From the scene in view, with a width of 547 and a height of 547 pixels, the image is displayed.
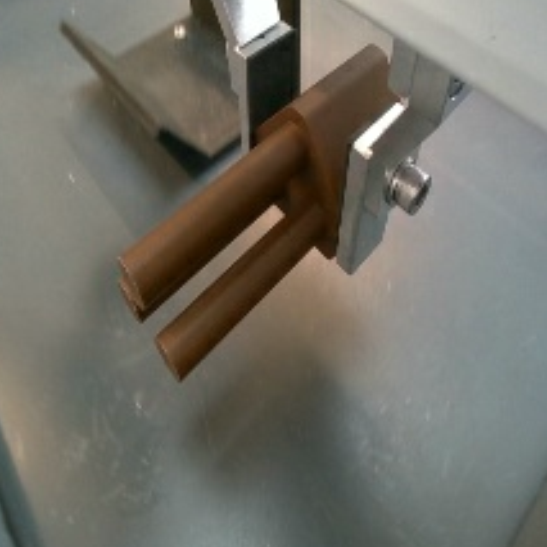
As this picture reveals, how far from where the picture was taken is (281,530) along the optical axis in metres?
0.15

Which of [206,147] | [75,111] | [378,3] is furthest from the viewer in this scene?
[75,111]

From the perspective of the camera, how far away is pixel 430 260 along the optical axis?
208 mm

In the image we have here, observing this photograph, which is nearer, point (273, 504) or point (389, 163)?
point (389, 163)

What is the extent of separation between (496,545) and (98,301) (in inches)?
7.55

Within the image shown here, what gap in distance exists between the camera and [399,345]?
0.18 meters

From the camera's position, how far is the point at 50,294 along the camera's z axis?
208 mm

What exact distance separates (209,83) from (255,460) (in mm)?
198

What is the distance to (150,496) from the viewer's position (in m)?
0.16

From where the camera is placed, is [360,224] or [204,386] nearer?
[360,224]

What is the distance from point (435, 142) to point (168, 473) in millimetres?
210

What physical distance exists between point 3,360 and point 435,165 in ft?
0.80

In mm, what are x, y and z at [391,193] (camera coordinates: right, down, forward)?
(33, -17, 111)

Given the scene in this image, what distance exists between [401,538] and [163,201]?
7.00 inches

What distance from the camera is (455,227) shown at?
0.22 metres

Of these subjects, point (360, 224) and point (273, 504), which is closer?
point (360, 224)

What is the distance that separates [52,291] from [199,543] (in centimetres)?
12.5

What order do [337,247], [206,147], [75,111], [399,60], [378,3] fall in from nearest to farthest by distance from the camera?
[378,3] < [399,60] < [337,247] < [206,147] < [75,111]

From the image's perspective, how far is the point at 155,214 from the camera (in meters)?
0.23

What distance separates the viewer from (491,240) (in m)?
0.21

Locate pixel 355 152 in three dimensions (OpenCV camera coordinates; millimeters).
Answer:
(22, -24, 106)

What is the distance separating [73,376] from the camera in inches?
7.27

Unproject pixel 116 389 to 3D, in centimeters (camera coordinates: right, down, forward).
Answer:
(-7.0, 3.9, 18.1)
